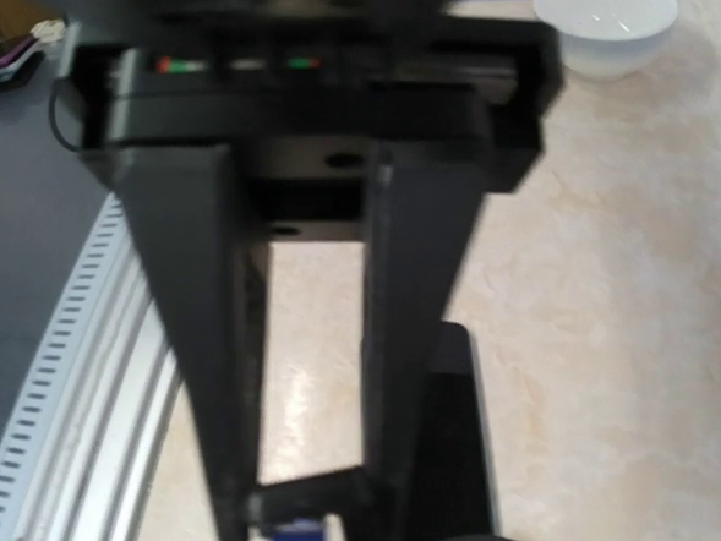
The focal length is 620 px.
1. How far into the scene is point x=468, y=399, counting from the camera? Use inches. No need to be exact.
Somewhere near 14 inches.
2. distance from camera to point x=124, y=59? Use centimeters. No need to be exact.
Somewhere near 11 centimeters.
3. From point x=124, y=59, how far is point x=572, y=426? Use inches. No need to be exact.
The distance is about 12 inches.
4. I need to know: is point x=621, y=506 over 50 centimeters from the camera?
nope
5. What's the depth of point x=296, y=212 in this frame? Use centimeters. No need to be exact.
About 15 centimeters.
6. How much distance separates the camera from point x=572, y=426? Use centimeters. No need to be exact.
It's 35 centimeters away.
